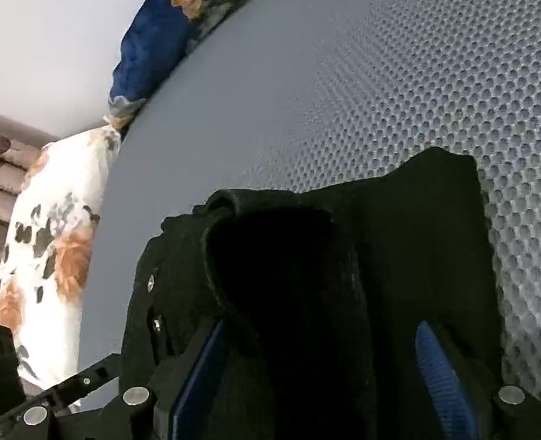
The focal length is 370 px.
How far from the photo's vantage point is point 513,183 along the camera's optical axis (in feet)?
0.375

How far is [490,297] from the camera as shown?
0.107 m

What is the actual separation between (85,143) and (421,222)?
0.819m

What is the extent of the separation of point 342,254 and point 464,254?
0.160 feet

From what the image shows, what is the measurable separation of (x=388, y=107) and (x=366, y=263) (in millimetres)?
84

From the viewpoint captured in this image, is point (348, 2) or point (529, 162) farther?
point (348, 2)

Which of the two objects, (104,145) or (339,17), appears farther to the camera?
(104,145)

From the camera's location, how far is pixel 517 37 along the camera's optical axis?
12.4cm

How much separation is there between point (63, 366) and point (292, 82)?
2.349 feet

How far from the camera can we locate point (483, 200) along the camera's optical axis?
0.405 feet

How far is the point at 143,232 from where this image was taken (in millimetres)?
432

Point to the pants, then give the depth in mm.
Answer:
[352,240], 152 mm

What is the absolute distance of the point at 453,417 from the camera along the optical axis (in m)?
0.072

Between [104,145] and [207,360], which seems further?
[104,145]

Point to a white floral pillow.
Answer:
[48, 263]

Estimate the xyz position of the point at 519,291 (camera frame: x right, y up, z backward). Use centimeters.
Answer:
(8.3, -2.4, -10.2)

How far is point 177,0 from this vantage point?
0.432 metres

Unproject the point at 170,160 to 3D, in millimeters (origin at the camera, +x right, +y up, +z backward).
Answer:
(-120, 70, -427)

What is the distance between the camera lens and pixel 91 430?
7.1 centimetres
